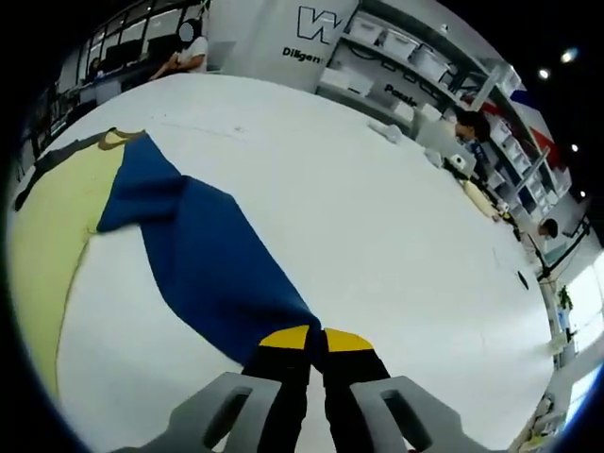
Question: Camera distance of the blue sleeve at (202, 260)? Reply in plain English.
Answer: Its depth is about 14.3cm.

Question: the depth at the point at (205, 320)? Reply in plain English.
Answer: Depth: 12.2cm.

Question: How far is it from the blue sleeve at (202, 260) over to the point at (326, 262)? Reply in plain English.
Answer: Roughly 11.7cm.

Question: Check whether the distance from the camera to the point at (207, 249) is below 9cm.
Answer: no

